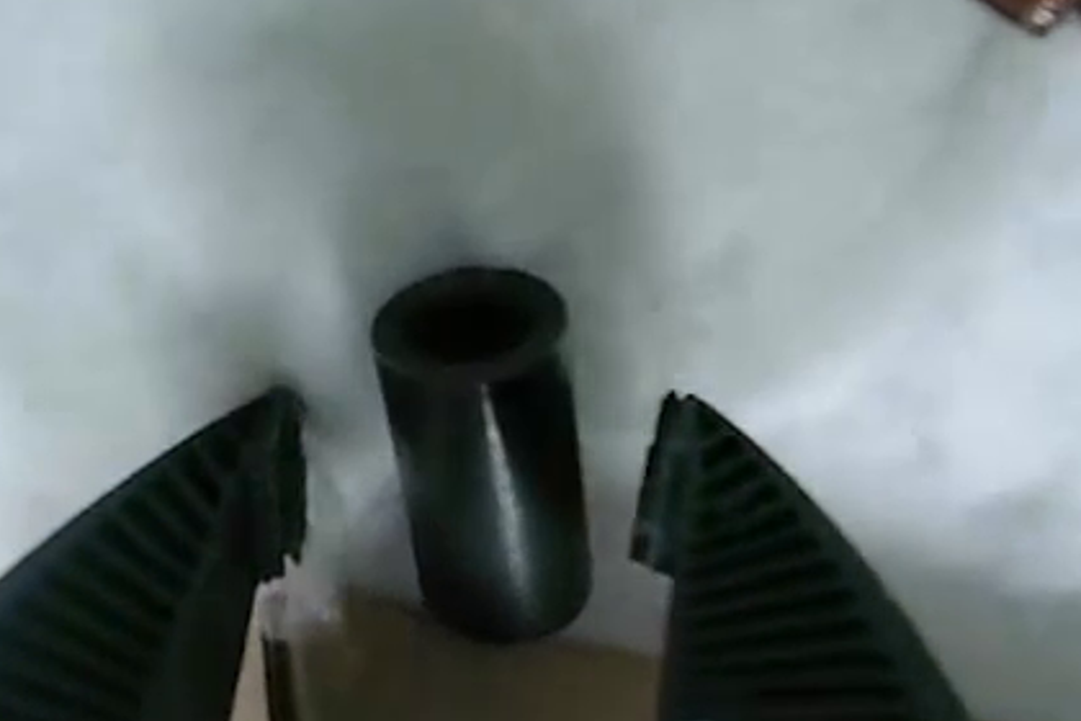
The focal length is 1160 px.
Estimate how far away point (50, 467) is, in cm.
13.5
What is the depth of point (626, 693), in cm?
15.2
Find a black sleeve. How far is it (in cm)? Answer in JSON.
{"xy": [487, 516], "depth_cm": 12.7}
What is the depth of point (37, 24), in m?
0.11
